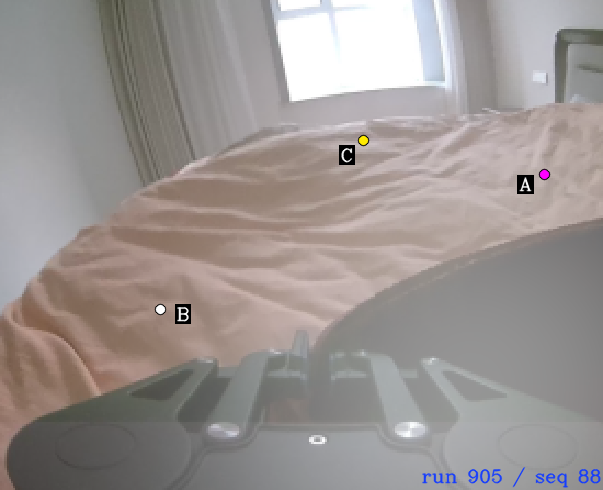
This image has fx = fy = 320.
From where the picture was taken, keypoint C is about 592 millimeters away.
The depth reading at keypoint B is 284 millimeters.
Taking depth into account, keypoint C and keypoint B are 482 millimeters apart.
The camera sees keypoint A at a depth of 409 millimeters.
